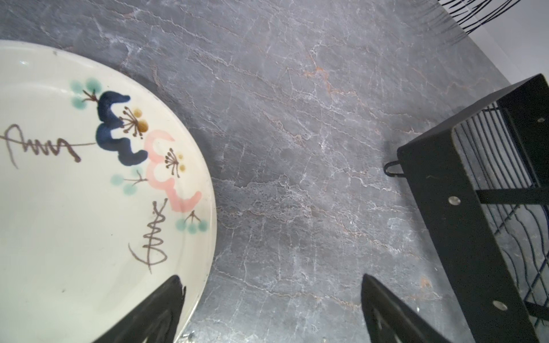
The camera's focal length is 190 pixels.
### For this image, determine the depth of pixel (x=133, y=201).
It's about 12.9 cm away.

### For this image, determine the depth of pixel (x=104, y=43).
It's about 14.4 cm away.

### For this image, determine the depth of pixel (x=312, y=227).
It's about 18.2 cm away.

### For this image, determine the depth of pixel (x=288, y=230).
It's about 17.2 cm away.

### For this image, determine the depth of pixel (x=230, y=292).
It's about 14.8 cm away.

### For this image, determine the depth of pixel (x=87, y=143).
It's about 12.5 cm away.

